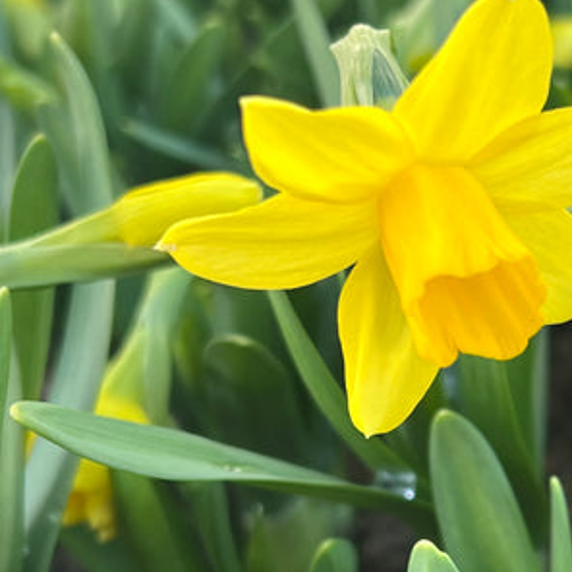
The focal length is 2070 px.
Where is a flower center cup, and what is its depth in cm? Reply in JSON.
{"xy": [458, 265], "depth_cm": 22.4}
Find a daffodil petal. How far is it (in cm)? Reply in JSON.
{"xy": [273, 242], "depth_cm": 22.8}
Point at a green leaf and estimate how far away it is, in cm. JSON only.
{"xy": [194, 457], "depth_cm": 25.1}
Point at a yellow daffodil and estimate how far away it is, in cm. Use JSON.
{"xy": [431, 205], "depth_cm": 22.6}
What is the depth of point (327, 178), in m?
0.22
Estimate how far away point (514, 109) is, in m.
0.23
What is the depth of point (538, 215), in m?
0.24
